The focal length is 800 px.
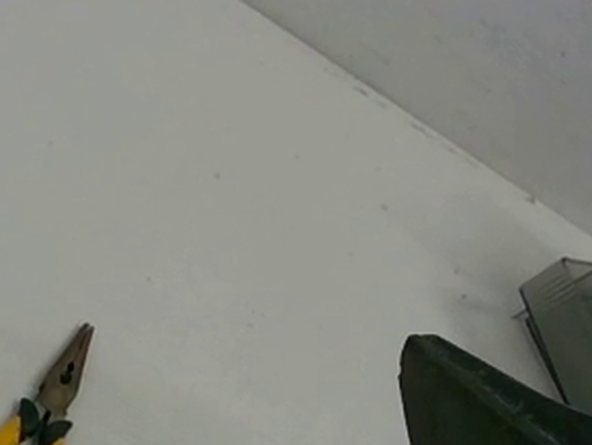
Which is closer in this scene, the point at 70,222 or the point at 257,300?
the point at 70,222

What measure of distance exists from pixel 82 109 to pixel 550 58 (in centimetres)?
45.8

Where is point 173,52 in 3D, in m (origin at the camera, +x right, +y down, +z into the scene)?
(-0.109, -0.149, 0.705)

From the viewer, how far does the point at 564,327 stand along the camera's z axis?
29.23 inches

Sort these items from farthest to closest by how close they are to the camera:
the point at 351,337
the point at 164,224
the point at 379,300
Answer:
the point at 379,300 > the point at 351,337 > the point at 164,224

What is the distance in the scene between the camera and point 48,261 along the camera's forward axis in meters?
0.511

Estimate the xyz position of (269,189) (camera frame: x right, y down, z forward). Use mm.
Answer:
(-24, -27, 676)

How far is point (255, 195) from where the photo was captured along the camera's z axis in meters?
0.663

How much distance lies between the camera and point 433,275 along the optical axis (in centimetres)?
73.9

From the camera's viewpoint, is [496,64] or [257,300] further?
[496,64]

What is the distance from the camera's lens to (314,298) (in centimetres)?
63.6

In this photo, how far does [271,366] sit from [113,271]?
13.2 cm

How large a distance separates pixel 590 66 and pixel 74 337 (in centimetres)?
57.1

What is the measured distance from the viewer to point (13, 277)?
490 mm

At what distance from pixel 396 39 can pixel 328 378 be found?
374mm

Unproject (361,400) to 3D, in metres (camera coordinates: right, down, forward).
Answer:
(0.048, 0.134, 0.604)

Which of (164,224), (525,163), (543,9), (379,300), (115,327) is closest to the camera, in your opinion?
(115,327)

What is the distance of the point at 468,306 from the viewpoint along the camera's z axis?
2.432 feet

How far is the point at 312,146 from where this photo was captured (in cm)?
74.2

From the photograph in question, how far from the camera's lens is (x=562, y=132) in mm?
866

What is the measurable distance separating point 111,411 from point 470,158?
53.5 centimetres

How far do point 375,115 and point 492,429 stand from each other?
2.410 feet

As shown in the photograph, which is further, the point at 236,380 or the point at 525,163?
the point at 525,163
